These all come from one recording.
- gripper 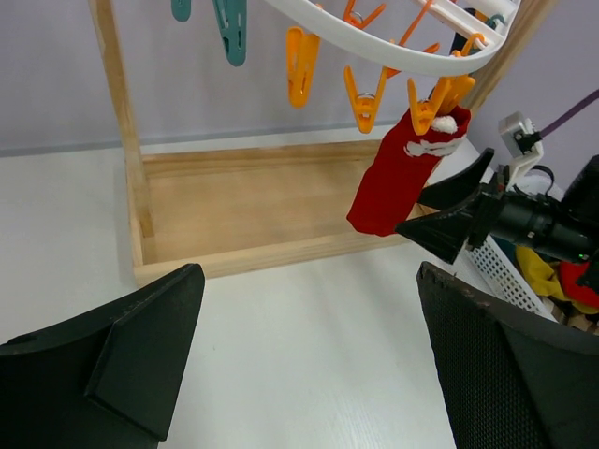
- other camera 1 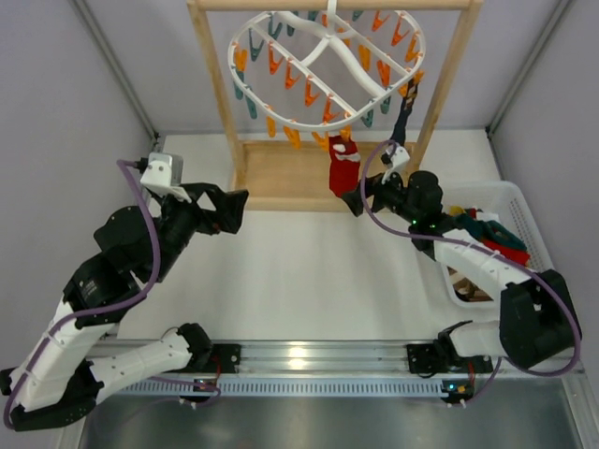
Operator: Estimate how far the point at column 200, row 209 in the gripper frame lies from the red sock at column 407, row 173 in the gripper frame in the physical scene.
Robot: 0.385 m
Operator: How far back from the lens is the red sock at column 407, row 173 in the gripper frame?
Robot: 0.424 m
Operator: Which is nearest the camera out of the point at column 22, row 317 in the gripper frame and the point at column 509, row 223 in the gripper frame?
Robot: the point at column 509, row 223 in the gripper frame
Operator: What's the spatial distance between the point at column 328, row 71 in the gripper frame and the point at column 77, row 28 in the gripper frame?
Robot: 0.455 m
